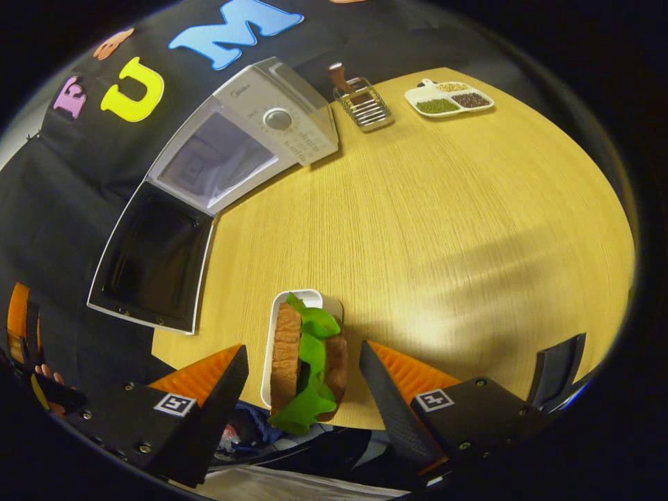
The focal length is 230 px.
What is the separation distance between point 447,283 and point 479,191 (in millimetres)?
128

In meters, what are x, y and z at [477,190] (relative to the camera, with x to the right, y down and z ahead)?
(0.171, -0.079, 0.214)

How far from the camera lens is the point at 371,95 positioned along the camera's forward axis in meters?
0.29

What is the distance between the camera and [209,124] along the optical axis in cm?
31.7

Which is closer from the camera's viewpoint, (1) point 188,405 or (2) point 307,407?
(1) point 188,405

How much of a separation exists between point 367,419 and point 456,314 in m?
0.15

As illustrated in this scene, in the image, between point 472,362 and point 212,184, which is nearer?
point 472,362

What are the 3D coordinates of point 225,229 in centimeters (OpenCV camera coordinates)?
(-26.0, -5.8, 48.9)

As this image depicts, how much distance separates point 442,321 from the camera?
0.18 metres

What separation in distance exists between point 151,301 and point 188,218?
9.79 inches

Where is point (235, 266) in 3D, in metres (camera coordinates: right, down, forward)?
(-0.188, 0.036, 0.397)

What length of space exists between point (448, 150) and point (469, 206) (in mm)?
110

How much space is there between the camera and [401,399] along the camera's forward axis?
77 mm

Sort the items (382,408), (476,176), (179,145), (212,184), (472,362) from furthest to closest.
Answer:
(212,184) → (179,145) → (476,176) → (472,362) → (382,408)

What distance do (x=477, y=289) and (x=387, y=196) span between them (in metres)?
0.17

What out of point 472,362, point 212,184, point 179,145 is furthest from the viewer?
point 212,184

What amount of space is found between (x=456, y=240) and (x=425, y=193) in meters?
0.08

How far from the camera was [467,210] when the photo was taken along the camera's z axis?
0.21 meters

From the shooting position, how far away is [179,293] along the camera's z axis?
0.38m

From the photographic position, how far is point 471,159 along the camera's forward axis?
9.10 inches

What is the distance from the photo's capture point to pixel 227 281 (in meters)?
0.39

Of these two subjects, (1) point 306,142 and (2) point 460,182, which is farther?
(1) point 306,142

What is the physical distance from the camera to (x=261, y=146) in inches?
16.19
